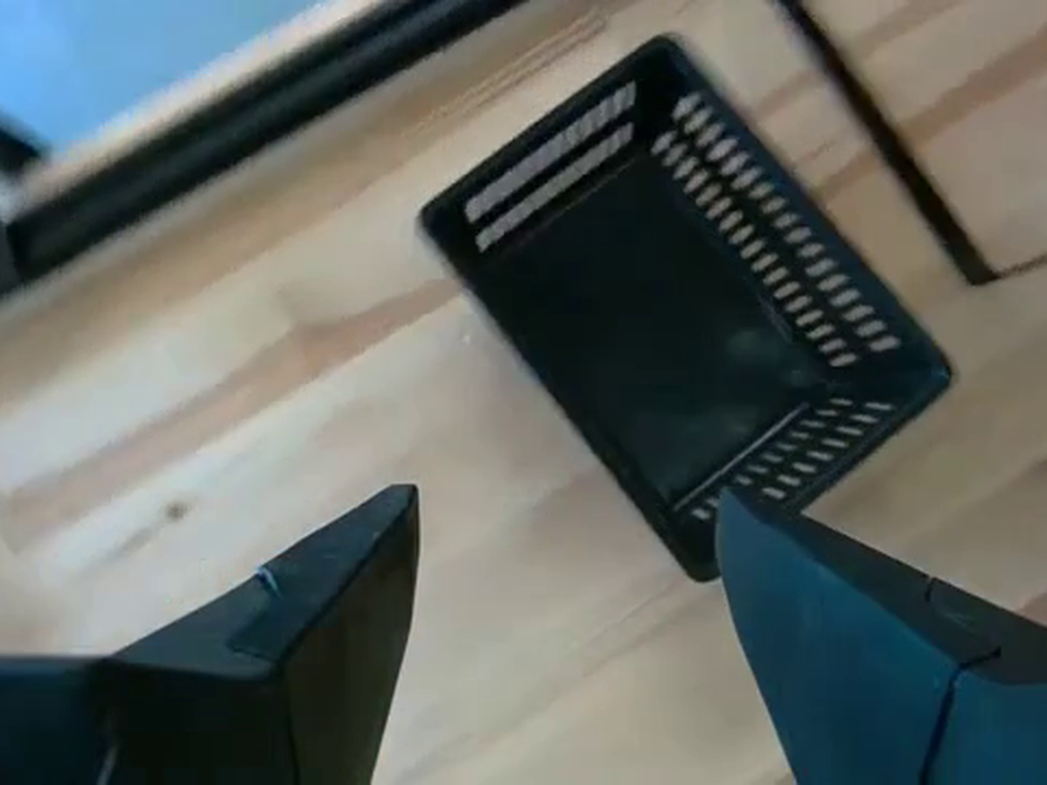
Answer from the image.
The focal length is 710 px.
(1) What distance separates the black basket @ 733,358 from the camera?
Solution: It's roughly 28.9 centimetres from the lens.
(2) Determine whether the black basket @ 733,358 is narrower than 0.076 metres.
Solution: no
